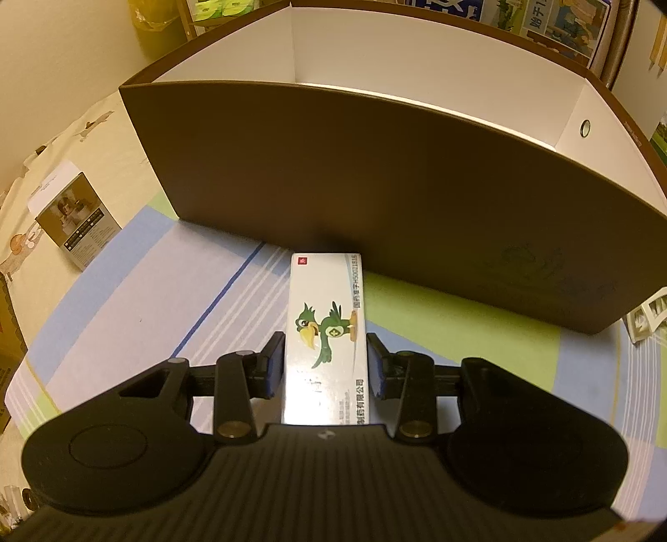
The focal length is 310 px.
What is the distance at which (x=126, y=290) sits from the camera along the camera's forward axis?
7.41 inches

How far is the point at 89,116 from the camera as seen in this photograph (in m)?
0.960

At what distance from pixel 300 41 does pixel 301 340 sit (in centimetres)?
32.8

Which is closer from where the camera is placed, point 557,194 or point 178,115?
point 557,194

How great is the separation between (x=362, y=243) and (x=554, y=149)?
30.3 cm

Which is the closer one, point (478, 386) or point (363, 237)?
point (478, 386)

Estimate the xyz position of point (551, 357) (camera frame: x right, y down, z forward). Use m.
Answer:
(0.149, 0.061, 0.159)

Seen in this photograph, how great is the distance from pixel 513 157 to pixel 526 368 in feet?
0.436

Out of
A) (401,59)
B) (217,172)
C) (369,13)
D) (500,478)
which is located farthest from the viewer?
(401,59)

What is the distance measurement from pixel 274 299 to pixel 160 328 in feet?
0.252

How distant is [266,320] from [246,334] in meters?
0.014

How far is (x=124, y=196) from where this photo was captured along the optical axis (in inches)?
25.15

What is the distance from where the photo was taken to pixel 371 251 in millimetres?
176

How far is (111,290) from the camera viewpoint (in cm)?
18.8

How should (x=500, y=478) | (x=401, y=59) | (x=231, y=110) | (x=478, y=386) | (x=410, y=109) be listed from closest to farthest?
(x=500, y=478)
(x=478, y=386)
(x=410, y=109)
(x=231, y=110)
(x=401, y=59)

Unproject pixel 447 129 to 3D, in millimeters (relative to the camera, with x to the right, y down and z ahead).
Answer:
(44, -48, 98)

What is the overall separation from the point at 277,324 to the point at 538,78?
1.135ft

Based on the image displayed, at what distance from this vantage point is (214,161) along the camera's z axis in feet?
0.505

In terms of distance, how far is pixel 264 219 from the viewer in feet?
0.608

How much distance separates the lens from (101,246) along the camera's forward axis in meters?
0.542

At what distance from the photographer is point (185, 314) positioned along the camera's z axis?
17.9 cm

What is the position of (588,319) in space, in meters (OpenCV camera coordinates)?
(0.179, 0.038, 0.152)
